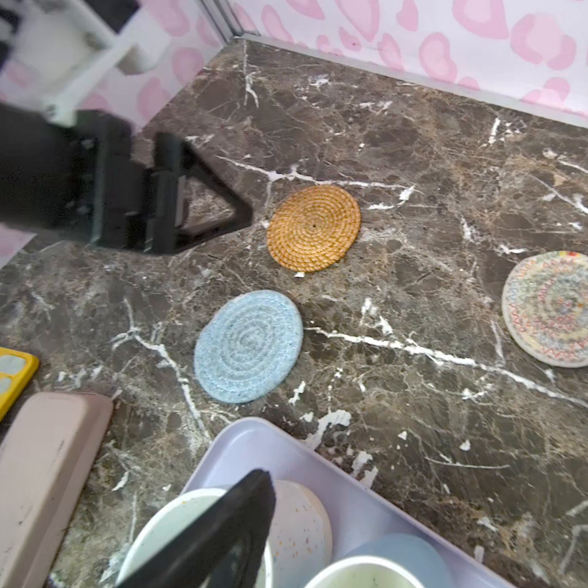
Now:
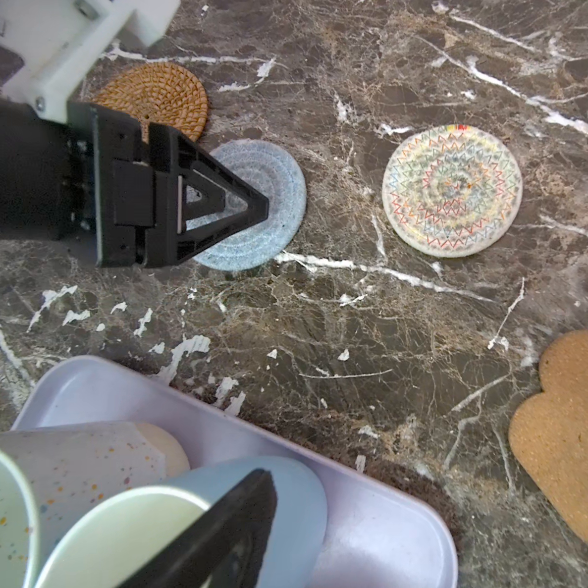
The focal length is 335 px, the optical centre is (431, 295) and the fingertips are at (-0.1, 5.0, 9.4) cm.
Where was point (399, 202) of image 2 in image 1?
[517, 313]
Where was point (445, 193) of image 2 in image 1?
[558, 309]
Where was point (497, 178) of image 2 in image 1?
out of view
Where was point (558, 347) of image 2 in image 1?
out of view
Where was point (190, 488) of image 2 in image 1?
[400, 564]
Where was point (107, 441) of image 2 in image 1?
[292, 502]
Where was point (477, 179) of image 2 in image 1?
[587, 300]
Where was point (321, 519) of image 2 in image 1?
out of view
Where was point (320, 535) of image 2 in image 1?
out of view
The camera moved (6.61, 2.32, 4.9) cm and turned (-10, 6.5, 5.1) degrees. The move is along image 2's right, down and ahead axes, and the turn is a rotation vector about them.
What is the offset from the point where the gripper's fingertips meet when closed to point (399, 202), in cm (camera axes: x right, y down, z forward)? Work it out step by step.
In image 1: (517, 313)
Lens distortion: small
Corrected for the turn = (517, 313) rotated by (10, -6.5, -5.1) degrees = (477, 249)
Parallax in x = 477 - 399 = 78 px
Pixels from centre = 477 - 431 = 46 px
Depth = (focal length × move right - pixels from centre × move ahead) / parallax = (335 × 6.61 - 46 × 4.9) / 78 = (2214.35 - 225.4) / 78 = 1988.95 / 78 = 25.5 cm
Right of the camera ≈ -2.4 cm
Down from the camera ≈ -6.6 cm
From the fingertips = (right, down, depth) - fingertips = (-2.4, -6.6, 25.5) - (-0.1, 5.0, 9.4) = (-2.3, -11.6, 16.1) cm
If I closed now, would that point be between the fingertips? no
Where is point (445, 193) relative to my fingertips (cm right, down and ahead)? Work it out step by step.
In image 1: (558, 309)
Lens distortion: small
Corrected for the turn = (558, 309) rotated by (10, -6.5, -5.1) degrees = (515, 241)
Parallax in x = 515 - 445 = 70 px
Pixels from centre = 515 - 431 = 84 px
Depth = (focal length × move right - pixels from centre × move ahead) / parallax = (335 × 6.61 - 84 × 4.9) / 70 = (2214.35 - 411.6) / 70 = 1802.75 / 70 = 25.8 cm
Right of the camera ≈ 1.1 cm
Down from the camera ≈ -7.4 cm
From the fingertips = (right, down, depth) - fingertips = (1.1, -7.4, 25.8) - (-0.1, 5.0, 9.4) = (1.2, -12.4, 16.4) cm
If I closed now, would that point be between the fingertips? no
